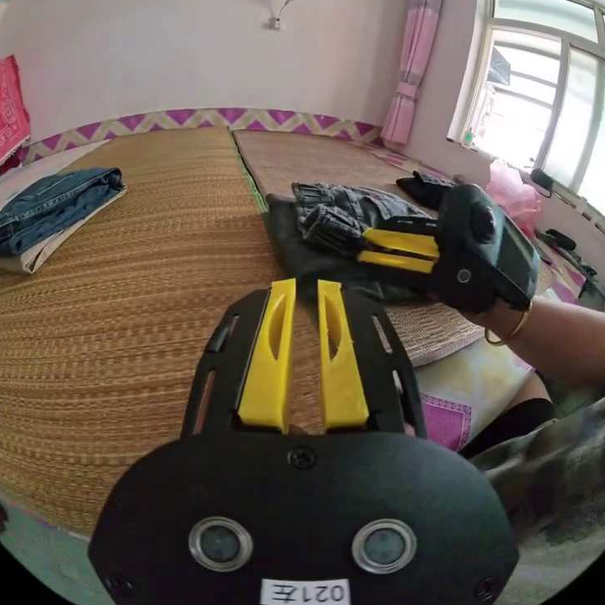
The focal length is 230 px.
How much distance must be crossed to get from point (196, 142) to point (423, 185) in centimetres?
149.9

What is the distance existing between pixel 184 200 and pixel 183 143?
1.104 meters

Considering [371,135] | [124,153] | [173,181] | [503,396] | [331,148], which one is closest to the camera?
[503,396]

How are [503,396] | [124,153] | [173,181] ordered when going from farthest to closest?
[124,153]
[173,181]
[503,396]

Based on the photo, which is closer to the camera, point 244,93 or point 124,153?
point 124,153

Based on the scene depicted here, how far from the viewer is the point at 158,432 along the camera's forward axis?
228 mm

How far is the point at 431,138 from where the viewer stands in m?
1.982

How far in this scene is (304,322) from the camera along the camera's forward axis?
379mm

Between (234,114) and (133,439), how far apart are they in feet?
9.082

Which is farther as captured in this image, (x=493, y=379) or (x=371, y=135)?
(x=371, y=135)

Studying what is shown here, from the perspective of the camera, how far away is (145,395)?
0.833 feet

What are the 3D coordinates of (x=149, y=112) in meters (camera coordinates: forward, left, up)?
(1.533, 1.570, 1.846)

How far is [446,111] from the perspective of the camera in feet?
5.487

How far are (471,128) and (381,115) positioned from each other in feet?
4.065

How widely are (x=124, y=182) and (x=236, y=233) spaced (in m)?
0.655

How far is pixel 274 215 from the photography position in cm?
55.0

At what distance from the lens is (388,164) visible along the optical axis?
158.9 centimetres

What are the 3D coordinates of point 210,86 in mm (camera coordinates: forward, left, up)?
(1583, 960, 2128)

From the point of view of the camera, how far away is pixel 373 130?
2483 millimetres

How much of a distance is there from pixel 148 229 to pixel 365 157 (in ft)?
5.925

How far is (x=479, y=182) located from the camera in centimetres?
167.8

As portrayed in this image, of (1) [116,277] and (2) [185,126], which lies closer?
(1) [116,277]

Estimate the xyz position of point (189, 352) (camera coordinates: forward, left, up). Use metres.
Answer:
(0.308, 0.161, -0.074)
